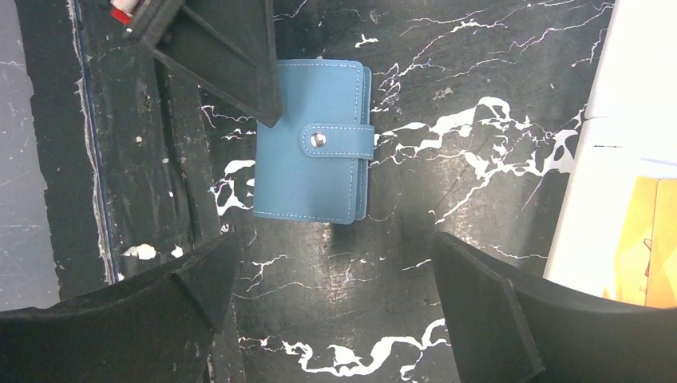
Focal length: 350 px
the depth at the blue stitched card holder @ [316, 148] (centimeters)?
21.9 cm
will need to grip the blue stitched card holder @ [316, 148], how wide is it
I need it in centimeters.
7.8 cm
